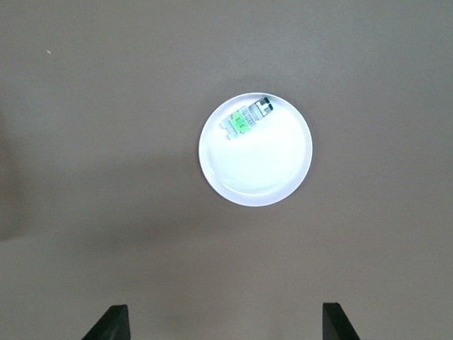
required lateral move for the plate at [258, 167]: right
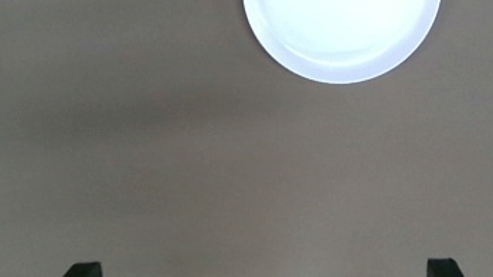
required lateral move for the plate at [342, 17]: right
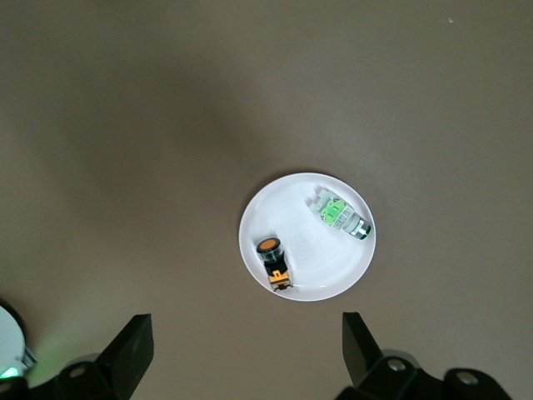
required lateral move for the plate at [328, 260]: right
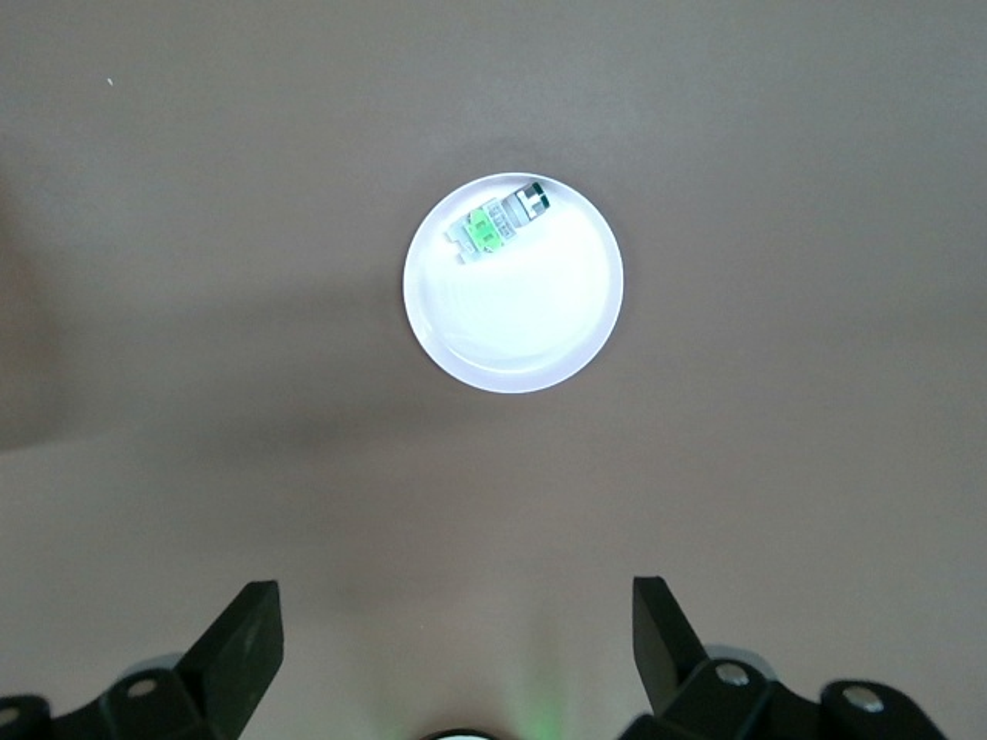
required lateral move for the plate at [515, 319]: right
